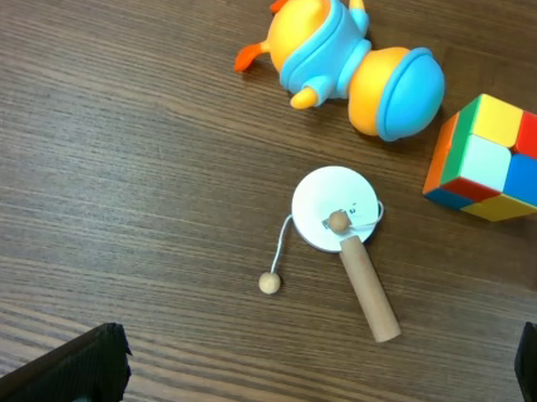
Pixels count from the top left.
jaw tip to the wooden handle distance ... 13.0 cm.
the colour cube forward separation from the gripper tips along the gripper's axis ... 12.4 cm.
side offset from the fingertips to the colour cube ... Right by 8.6 cm.
